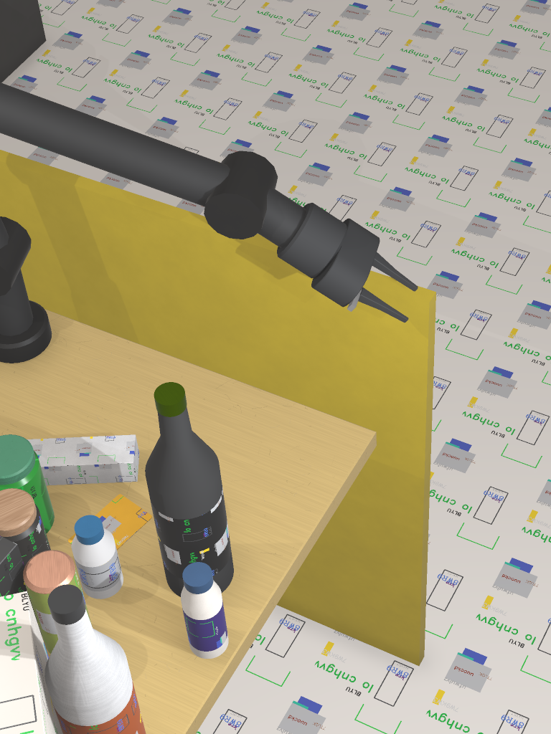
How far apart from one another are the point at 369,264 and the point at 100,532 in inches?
16.55

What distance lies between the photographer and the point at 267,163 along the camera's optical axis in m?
1.61

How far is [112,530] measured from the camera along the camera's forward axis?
5.427 ft

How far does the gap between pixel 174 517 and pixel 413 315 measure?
1.453 feet

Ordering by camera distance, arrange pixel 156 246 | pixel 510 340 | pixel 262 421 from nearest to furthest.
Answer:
pixel 262 421, pixel 156 246, pixel 510 340

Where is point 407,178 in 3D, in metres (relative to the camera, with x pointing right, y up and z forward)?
(0.286, 0.409, 3.144)

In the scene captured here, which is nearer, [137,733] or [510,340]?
[137,733]

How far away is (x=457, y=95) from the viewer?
3.33 meters

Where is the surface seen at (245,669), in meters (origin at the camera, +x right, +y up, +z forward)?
(-0.049, -0.491, 2.346)

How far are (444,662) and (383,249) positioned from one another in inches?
38.68

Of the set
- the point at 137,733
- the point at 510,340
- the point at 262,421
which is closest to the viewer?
the point at 137,733

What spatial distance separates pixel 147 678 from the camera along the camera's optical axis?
1.52 meters

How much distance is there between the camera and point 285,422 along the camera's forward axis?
1750 mm

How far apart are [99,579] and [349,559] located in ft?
2.35

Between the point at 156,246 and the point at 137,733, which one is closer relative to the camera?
the point at 137,733

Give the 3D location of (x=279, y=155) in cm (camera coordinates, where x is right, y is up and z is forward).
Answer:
(0.9, 47.0, 322.2)

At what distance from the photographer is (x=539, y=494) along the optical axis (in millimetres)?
2550

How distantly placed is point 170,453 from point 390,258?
161.7 cm

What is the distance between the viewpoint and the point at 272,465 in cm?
170.6

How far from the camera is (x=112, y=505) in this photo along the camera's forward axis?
5.507 ft

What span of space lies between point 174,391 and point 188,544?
19.9cm

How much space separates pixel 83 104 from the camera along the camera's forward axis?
339.2 cm
